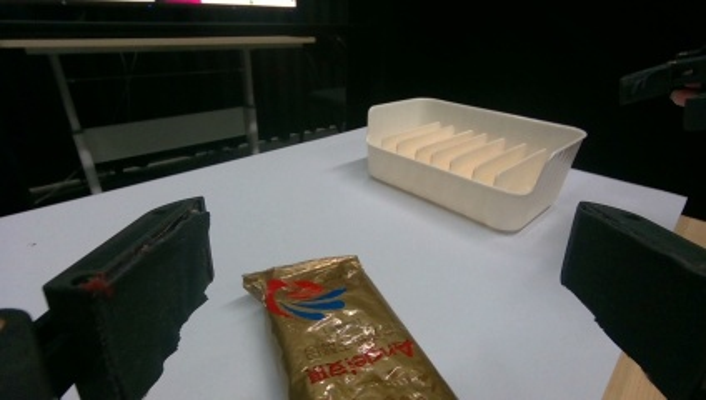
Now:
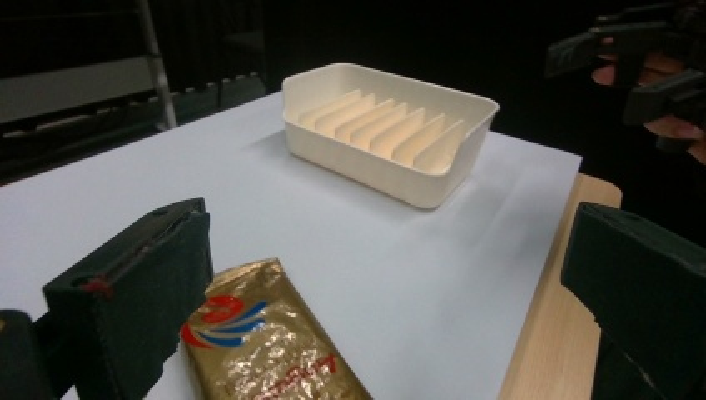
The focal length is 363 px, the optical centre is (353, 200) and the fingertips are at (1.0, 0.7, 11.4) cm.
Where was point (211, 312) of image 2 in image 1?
[294, 291]
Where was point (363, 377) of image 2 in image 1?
[441, 369]
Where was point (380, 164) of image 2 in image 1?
[459, 183]
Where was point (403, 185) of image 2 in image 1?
[483, 206]
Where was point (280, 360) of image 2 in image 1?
[358, 337]
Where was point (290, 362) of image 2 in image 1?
[367, 340]
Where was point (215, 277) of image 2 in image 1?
[298, 265]
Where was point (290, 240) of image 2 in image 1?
[368, 247]
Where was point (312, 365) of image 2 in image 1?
[389, 347]
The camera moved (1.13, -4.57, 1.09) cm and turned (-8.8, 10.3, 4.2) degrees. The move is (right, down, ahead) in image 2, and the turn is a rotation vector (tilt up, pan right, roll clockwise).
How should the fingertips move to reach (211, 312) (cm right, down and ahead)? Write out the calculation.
In image 1: (294, 291)
Lens distortion: small
Without the rotation = (294, 291) rotated by (8.8, -10.3, -4.2) degrees = (232, 243)
Parallax in y = 243 - 312 = -69 px
Pixels from centre = 243 - 200 = 43 px
Depth = (focal length * move down - pixels from centre * move ahead) / parallax = (363 * (-4.57) - 43 * 1.09) / (-69) = (-1658.91 - 46.87) / (-69) = -1705.78 / (-69) = 24.7 cm
Right of the camera = (x - centre x) * depth / focal length = (211 - 353) * 24.7 / 363 = -9.7 cm
Down from the camera = (y - centre y) * depth / focal length = (312 - 200) * 24.7 / 363 = 7.6 cm
Offset = (right, down, depth) - fingertips = (-9.7, 7.6, 24.7) - (1.0, 0.7, 11.4) = (-10.7, 6.9, 13.3) cm
If I closed now, would that point be between the fingertips? no
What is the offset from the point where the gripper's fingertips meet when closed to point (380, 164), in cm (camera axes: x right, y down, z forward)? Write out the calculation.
In image 1: (459, 183)
Lens distortion: small
Without the rotation = (459, 183) rotated by (8.8, -10.3, -4.2) degrees = (389, 122)
Parallax in y = 122 - 164 = -42 px
Pixels from centre = 122 - 200 = -78 px
Depth = (focal length * move down - pixels from centre * move ahead) / parallax = (363 * (-4.57) - (-78) * 1.09) / (-42) = (-1658.91 - (-85.02)) / (-42) = -1573.89 / (-42) = 37.5 cm
Right of the camera = (x - centre x) * depth / focal length = (380 - 353) * 37.5 / 363 = 2.8 cm
Down from the camera = (y - centre y) * depth / focal length = (164 - 200) * 37.5 / 363 = -3.7 cm
Offset = (right, down, depth) - fingertips = (2.8, -3.7, 37.5) - (1.0, 0.7, 11.4) = (1.8, -4.4, 26.1) cm
If I closed now, would that point be between the fingertips? no
